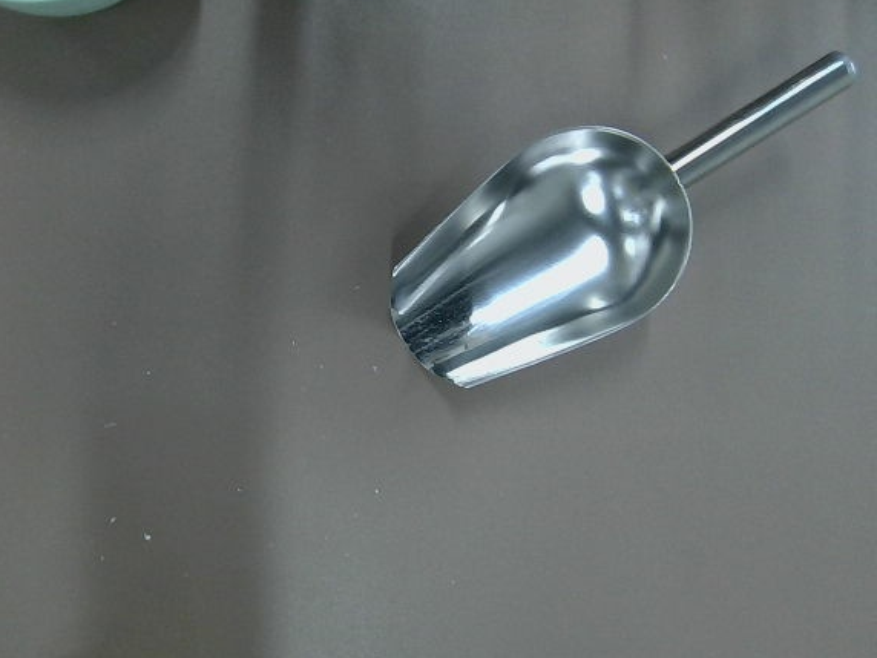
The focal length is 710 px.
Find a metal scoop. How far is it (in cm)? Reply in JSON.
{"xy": [568, 244], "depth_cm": 34.1}
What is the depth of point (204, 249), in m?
0.36
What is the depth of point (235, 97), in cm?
36.2
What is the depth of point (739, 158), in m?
0.37
